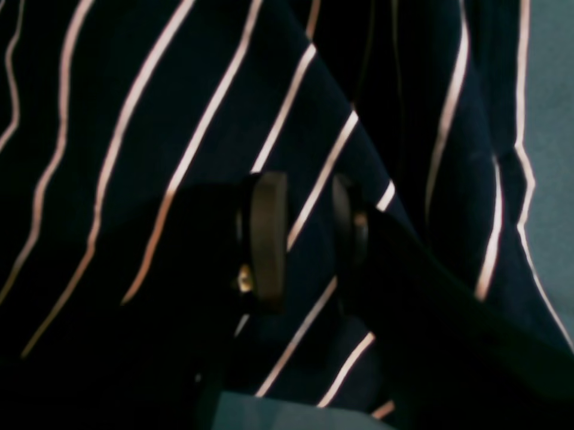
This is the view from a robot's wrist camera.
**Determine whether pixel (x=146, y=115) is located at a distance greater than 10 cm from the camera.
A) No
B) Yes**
B) Yes

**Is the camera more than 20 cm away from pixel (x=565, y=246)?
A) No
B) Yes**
A) No

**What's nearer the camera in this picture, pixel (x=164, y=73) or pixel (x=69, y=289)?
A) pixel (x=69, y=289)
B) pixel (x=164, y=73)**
B) pixel (x=164, y=73)

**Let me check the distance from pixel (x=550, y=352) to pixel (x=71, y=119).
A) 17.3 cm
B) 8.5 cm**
A) 17.3 cm

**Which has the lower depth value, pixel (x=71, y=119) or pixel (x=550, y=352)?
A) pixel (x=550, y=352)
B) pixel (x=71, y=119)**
A) pixel (x=550, y=352)

